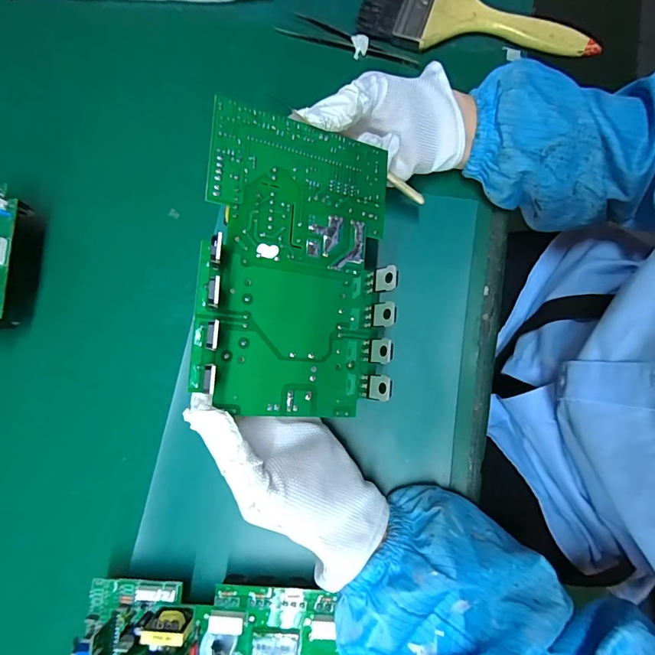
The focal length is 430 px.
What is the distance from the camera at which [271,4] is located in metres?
0.402

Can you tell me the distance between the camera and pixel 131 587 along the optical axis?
29.0 cm

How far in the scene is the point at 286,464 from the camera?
0.811 feet

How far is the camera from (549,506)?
40.2 cm

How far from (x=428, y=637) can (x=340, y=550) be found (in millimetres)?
83

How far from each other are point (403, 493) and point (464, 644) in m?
0.091

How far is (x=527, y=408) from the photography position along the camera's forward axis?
37.9 cm

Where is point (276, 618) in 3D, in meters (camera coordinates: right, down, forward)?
(-0.034, 0.192, 0.283)

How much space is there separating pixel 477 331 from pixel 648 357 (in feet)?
0.371

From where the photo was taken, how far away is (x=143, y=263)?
1.183 ft

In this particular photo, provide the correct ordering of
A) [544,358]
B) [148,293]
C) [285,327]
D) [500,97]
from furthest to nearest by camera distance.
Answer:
[544,358] > [148,293] > [500,97] > [285,327]

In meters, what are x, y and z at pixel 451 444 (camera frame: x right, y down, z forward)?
(0.096, 0.091, 0.335)

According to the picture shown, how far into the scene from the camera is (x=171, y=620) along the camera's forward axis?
0.890 ft

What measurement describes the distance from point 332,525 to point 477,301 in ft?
0.675

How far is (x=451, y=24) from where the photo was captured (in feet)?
1.259

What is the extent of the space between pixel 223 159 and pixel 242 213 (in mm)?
32

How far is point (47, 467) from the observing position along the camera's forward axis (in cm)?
33.3

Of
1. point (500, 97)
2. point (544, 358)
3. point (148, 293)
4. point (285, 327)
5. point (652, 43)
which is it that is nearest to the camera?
point (285, 327)

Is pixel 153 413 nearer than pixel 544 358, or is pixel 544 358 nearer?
pixel 153 413

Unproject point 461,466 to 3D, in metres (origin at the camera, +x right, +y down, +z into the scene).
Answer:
(0.103, 0.107, 0.331)

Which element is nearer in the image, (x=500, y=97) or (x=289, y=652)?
(x=289, y=652)

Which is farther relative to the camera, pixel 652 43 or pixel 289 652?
pixel 652 43

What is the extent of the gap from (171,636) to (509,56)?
1.743 feet
